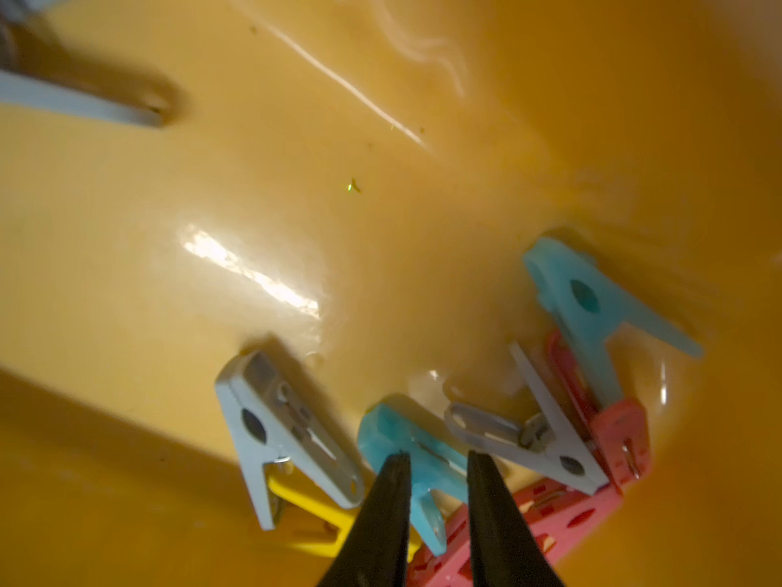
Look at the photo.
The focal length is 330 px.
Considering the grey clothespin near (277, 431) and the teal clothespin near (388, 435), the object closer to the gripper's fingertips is the teal clothespin.
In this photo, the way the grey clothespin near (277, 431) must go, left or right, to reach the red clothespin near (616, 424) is right.
